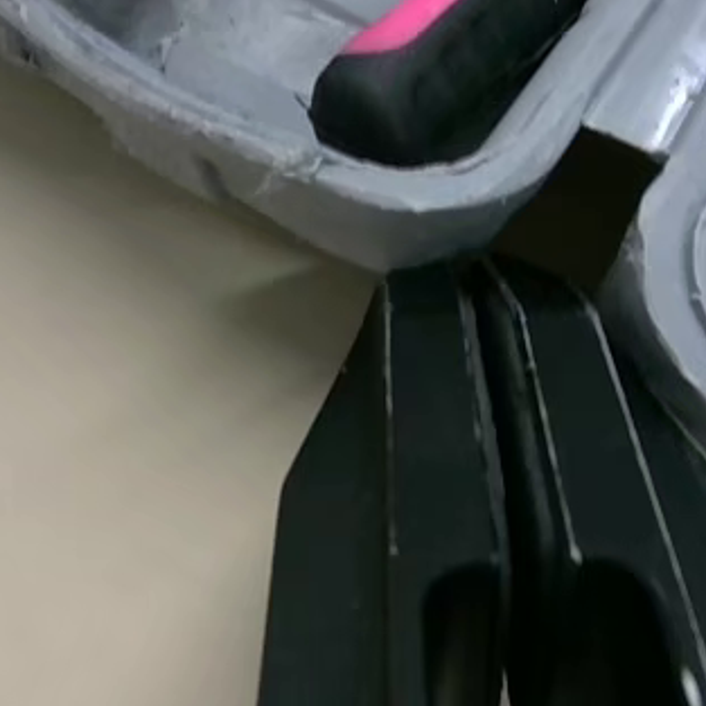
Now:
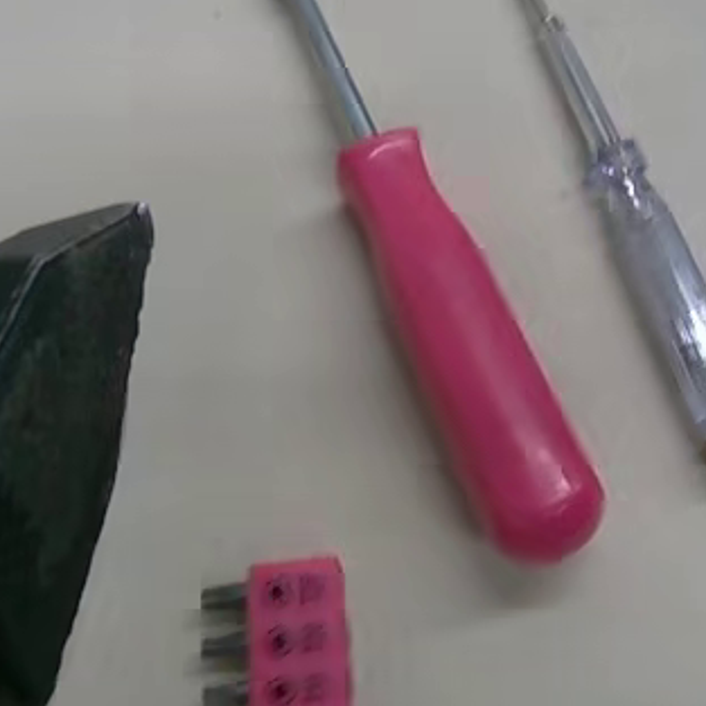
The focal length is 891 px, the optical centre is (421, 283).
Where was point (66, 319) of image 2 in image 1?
on the gripper
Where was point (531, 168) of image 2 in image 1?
out of view
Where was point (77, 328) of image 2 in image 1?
on the gripper
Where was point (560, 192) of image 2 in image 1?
out of view
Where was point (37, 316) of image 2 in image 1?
on the gripper
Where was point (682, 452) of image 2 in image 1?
out of view
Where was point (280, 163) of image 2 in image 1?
out of view
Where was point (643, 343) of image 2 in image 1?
out of view
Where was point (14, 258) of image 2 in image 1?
on the gripper
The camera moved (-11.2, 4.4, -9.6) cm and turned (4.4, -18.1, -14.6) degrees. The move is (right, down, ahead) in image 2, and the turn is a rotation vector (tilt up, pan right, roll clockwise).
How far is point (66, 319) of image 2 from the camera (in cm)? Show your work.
Match in image 1: it moves with the camera, so can't triangulate
Estimated depth ≈ 7.4 cm
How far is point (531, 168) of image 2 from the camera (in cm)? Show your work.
Match in image 1: out of view, so can't triangulate
Estimated depth ≈ 21.5 cm
